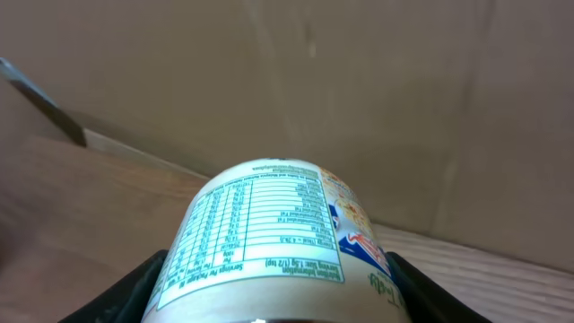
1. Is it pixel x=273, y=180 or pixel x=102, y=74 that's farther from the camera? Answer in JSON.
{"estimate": "pixel x=102, y=74"}
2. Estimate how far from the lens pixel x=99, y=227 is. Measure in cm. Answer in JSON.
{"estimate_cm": 44.2}
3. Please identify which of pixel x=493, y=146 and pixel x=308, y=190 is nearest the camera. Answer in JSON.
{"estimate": "pixel x=308, y=190"}
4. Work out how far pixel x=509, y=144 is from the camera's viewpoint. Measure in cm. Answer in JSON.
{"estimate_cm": 18.4}
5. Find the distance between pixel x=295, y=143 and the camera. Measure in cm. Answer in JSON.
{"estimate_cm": 29.1}
